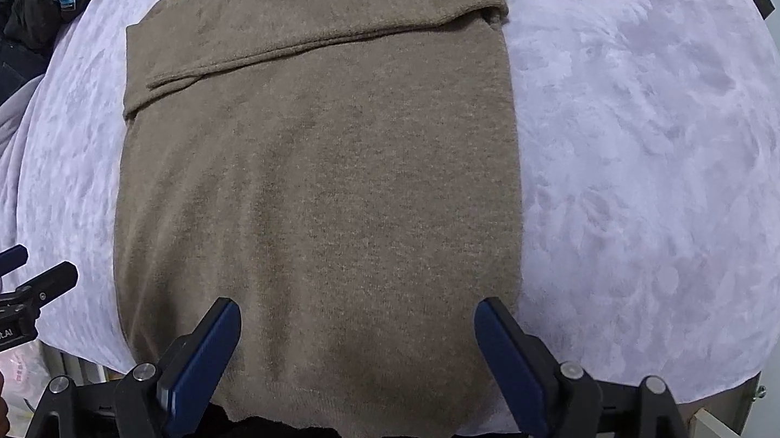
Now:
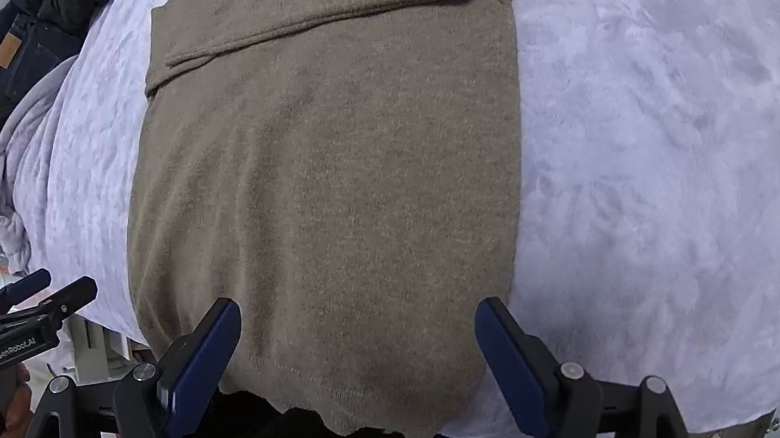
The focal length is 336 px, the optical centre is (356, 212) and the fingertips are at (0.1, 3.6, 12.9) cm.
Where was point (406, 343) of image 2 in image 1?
[427, 352]
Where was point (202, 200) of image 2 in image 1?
[200, 228]
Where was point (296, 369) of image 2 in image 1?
[316, 390]
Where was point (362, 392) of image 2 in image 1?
[386, 403]
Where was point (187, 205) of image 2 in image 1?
[184, 233]
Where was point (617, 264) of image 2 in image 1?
[608, 261]
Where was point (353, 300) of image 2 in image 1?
[373, 318]
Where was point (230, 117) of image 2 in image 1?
[226, 141]
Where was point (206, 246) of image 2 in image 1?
[209, 276]
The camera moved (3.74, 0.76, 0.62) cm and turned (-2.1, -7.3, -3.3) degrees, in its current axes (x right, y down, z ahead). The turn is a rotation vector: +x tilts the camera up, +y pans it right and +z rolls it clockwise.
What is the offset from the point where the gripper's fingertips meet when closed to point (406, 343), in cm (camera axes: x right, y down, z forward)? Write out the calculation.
Same point in image 1: (427, 352)
Lens distortion: small
Corrected for the turn = (427, 352) rotated by (2.1, 7.3, 3.3) degrees = (464, 347)
Parallax in x = 464 - 406 = 58 px
Pixels from centre = 464 - 356 = 108 px
Depth = (focal length * move right - pixels from centre * move ahead) / parallax = (336 * 3.74 - 108 * 0.62) / 58 = (1256.64 - 66.96) / 58 = 1189.68 / 58 = 20.5 cm
Right of the camera: about 3.2 cm
Down from the camera: about 8.5 cm
From the fingertips = (right, down, depth) - fingertips = (3.2, 8.5, 20.5) - (0.1, 3.6, 12.9) = (3.1, 4.9, 7.6) cm
Between the fingers? no
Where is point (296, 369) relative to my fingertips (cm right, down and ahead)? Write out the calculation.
Same point in image 1: (316, 390)
Lens distortion: large, but it mostly cancels out here
Corrected for the turn = (316, 390) rotated by (2.1, 7.3, 3.3) degrees = (350, 372)
Parallax in x = 350 - 296 = 54 px
Pixels from centre = 350 - 356 = -6 px
Depth = (focal length * move right - pixels from centre * move ahead) / parallax = (336 * 3.74 - (-6) * 0.62) / 54 = (1256.64 - (-3.72)) / 54 = 1260.36 / 54 = 23.3 cm
Right of the camera: about -4.6 cm
Down from the camera: about 12.0 cm
From the fingertips = (right, down, depth) - fingertips = (-4.6, 12.0, 23.3) - (0.1, 3.6, 12.9) = (-4.7, 8.4, 10.4) cm
Between the fingers? no
